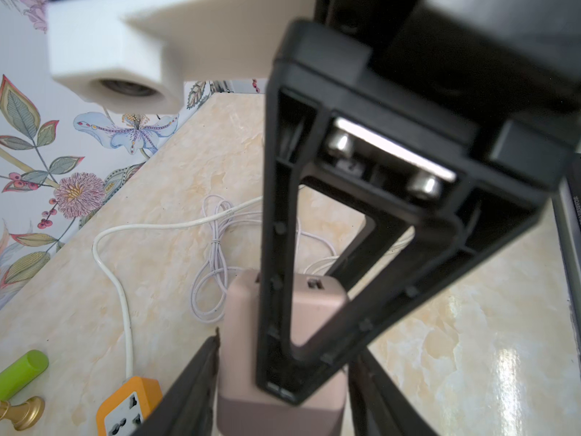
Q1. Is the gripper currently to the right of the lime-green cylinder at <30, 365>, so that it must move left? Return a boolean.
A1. True

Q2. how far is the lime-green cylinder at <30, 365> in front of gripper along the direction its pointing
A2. It's 12.3cm.

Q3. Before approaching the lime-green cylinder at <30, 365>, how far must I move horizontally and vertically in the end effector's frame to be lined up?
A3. Go 30.9cm left and 20.1cm down.

